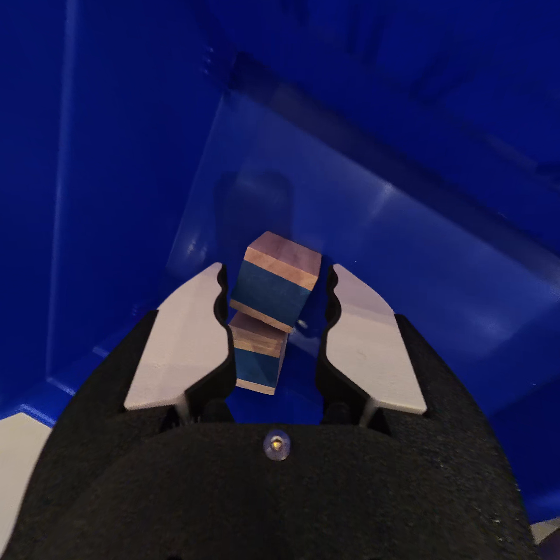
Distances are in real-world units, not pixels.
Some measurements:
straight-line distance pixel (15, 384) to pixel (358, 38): 19.8 cm.
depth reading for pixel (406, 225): 13.3 cm.
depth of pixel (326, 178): 13.3 cm.
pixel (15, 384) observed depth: 11.5 cm.
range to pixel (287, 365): 19.2 cm.
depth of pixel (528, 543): 4.1 cm.
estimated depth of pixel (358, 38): 6.6 cm.
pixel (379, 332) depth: 8.3 cm.
